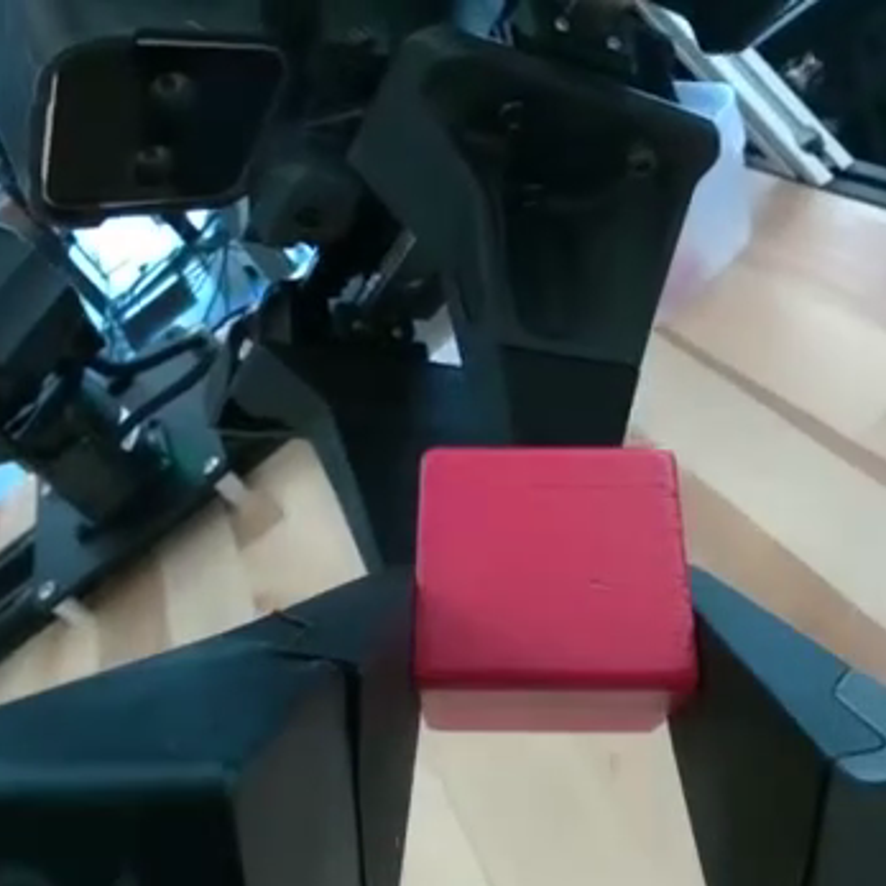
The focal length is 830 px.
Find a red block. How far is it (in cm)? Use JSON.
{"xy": [557, 634], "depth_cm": 9.0}
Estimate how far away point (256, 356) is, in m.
0.168
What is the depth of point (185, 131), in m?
0.151
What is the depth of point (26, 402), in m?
0.387
